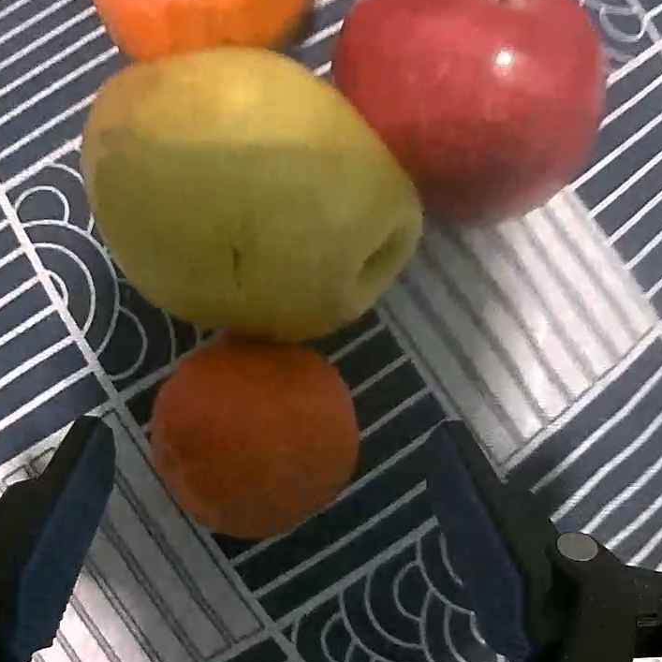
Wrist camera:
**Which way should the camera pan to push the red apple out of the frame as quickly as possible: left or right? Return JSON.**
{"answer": "left"}

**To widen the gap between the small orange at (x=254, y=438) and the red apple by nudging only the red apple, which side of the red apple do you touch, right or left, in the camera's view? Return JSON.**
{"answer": "left"}

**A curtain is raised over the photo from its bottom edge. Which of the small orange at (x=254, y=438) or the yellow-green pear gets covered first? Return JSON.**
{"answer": "the small orange"}

